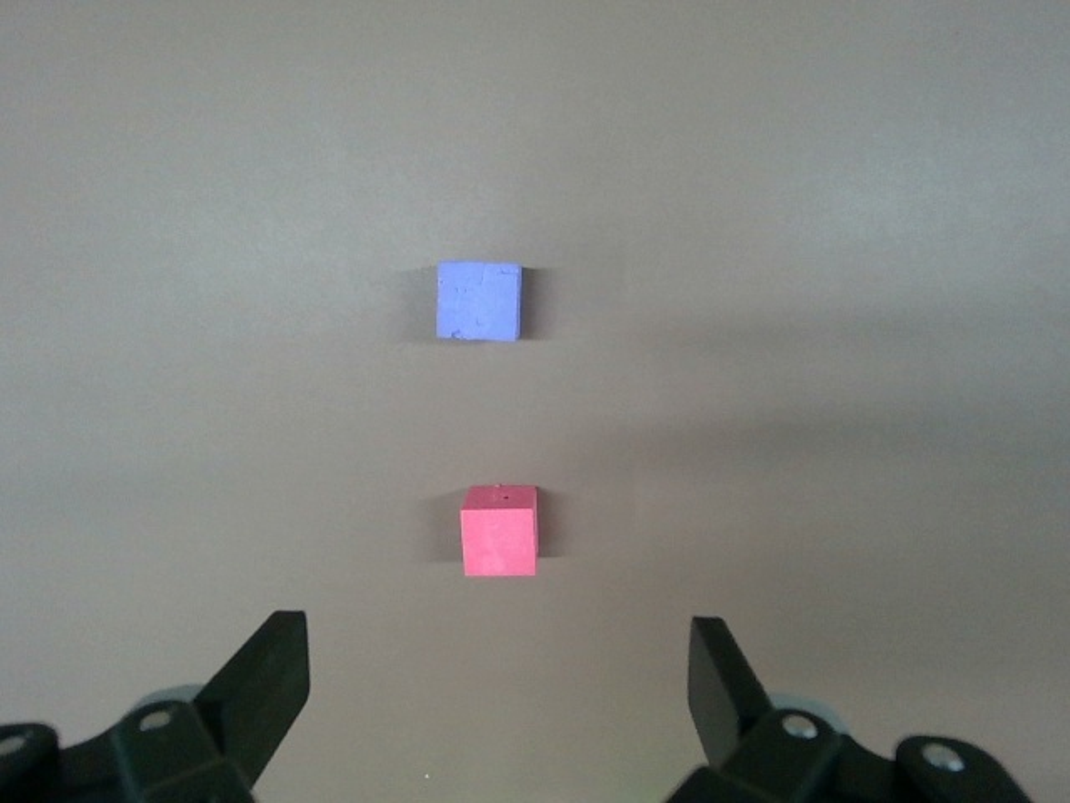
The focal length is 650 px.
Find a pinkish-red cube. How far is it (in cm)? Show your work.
Location: (500, 534)
Edge pixels: (499, 485), (499, 576)
Apparent span = 576 − 485 = 91 px
Actual span ≈ 7.7 cm
Distance = focal length × actual span / apparent span = 650 × 7.7 / 91 = 55.0 cm
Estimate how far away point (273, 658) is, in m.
0.132
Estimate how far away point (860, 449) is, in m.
0.570
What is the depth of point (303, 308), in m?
0.558
